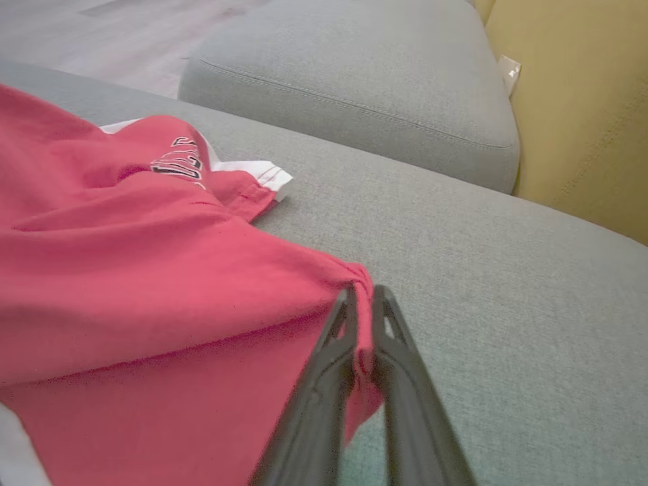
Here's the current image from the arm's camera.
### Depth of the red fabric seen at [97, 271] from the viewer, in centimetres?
~13.4cm

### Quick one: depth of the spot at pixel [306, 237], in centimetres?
~22.3cm

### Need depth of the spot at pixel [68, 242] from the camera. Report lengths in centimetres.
~13.6cm

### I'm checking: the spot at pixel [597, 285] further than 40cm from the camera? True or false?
false

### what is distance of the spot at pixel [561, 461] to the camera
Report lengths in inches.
~5.7in

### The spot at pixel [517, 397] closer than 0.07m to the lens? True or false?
false

